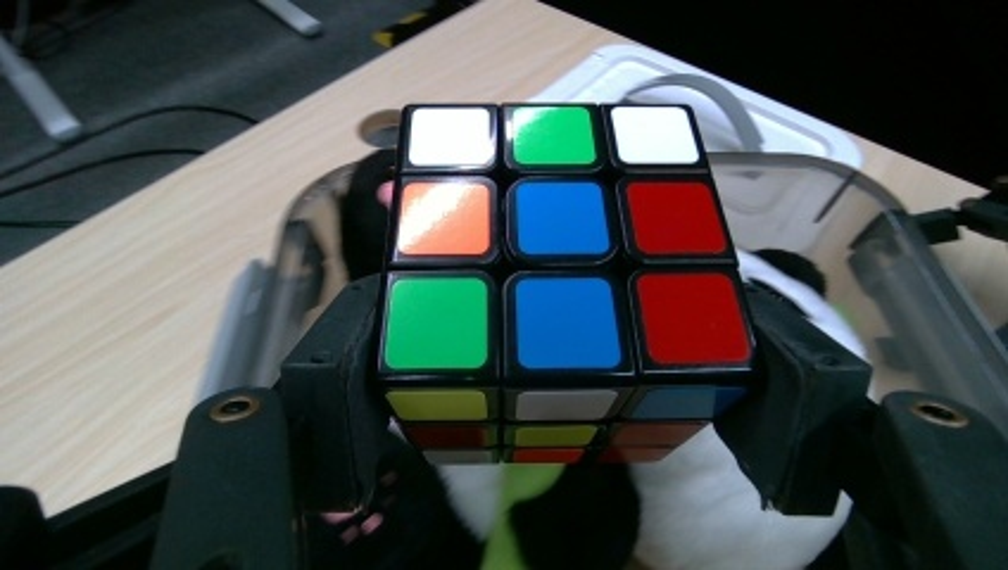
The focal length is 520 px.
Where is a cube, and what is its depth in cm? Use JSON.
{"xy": [559, 252], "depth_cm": 8.6}
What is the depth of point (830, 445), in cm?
7.0
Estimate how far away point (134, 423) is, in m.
0.278
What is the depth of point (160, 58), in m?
1.588
